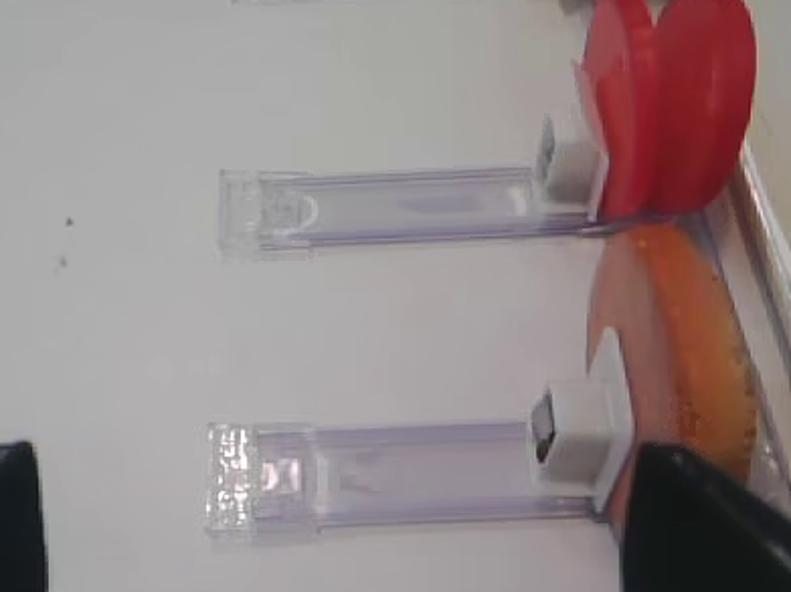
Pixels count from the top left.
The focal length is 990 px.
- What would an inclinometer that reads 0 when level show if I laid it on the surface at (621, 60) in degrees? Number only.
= 82
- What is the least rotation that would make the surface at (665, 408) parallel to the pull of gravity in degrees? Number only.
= 5
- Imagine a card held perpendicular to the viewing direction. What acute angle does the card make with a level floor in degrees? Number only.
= 33
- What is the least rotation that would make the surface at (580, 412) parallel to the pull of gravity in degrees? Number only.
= 78
